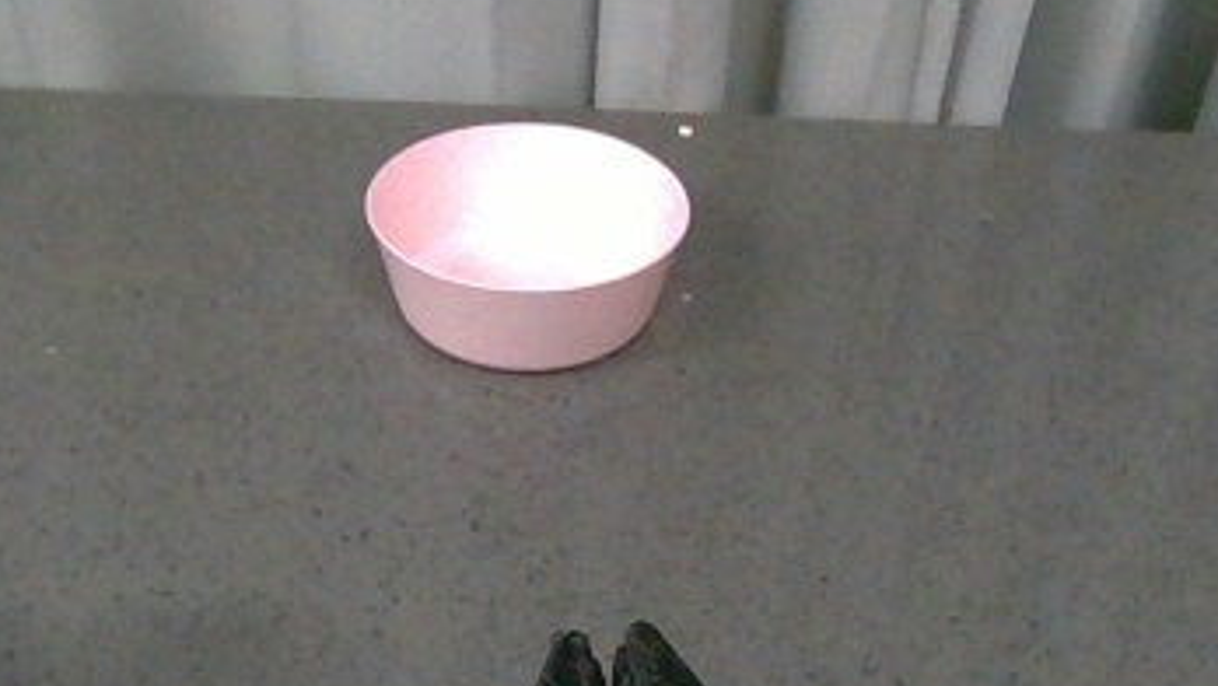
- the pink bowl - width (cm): 11.3
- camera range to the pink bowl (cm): 58.3
